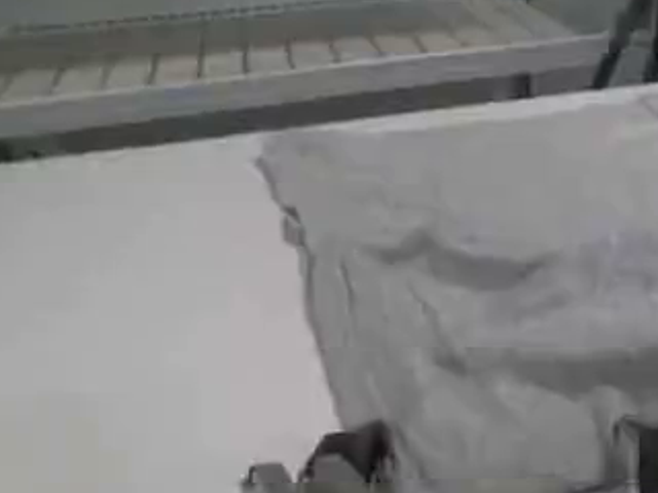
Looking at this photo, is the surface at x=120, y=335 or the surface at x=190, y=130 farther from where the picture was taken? The surface at x=190, y=130.
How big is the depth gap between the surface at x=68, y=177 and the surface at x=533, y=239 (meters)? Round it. 0.14 m.
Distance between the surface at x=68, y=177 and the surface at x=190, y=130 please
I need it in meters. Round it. 0.77 m.
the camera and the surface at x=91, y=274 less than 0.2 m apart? No.
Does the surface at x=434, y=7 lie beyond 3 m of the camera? No.
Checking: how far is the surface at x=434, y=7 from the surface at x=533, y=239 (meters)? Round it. 0.87 m.
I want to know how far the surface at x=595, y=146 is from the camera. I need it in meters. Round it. 0.43 m.
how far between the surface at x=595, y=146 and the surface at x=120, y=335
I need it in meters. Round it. 0.31 m.
